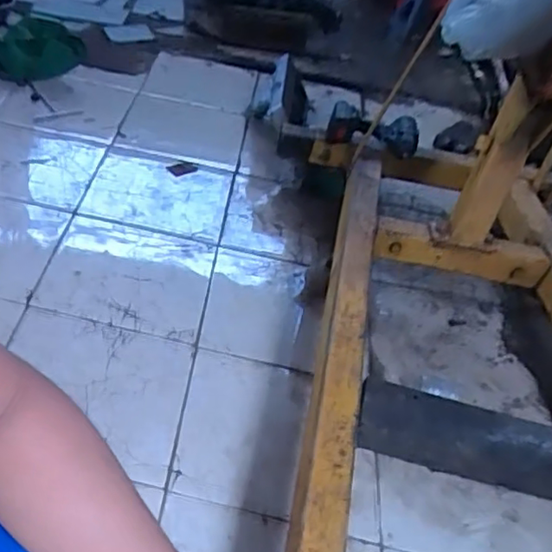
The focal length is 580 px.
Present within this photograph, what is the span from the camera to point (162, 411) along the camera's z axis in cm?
112.1

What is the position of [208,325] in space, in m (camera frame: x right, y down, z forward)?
(-0.159, 0.120, 1.334)

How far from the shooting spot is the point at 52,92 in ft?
5.984

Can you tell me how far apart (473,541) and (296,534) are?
420mm

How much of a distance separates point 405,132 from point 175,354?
89.9 centimetres

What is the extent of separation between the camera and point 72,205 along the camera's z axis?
1.499 m

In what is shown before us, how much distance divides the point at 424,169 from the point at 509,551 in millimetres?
1070

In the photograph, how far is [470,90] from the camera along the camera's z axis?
101.99 inches

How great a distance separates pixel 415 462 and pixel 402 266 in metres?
0.592

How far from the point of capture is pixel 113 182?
161.4 centimetres

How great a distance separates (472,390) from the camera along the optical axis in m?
1.409

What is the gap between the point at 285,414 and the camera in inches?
47.82

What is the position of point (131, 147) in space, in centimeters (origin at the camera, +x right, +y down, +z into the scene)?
(-45.7, -36.7, 186.4)

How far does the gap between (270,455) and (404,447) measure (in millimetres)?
259

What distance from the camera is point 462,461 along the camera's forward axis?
3.925 ft

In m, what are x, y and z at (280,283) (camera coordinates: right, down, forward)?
(-0.006, 0.037, 1.527)

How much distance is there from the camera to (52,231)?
1.481m
